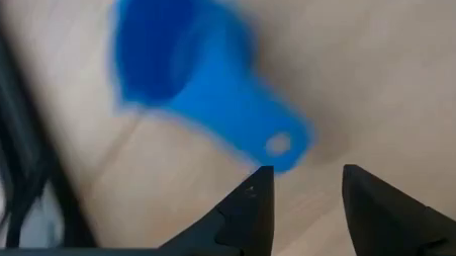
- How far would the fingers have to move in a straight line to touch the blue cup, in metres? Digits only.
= 0.060
